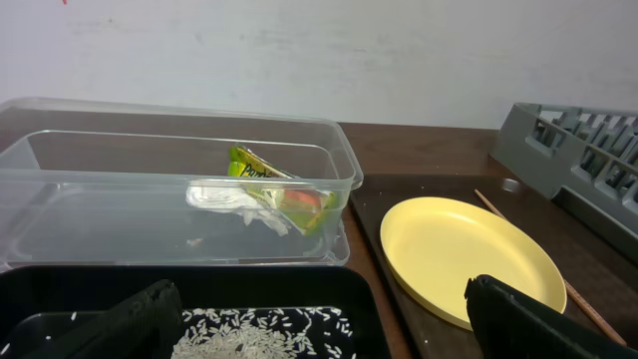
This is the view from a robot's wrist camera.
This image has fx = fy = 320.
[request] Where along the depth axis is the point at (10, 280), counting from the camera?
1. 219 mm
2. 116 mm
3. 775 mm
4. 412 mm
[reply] 1
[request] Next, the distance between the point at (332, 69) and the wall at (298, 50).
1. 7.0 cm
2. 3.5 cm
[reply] 1
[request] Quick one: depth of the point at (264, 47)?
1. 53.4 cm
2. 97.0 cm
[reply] 1
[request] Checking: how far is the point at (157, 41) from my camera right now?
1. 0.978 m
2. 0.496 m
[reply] 2
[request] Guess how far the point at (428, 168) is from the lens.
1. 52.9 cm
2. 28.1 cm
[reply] 1
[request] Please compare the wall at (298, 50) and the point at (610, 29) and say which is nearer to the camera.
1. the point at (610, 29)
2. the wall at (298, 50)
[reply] 2
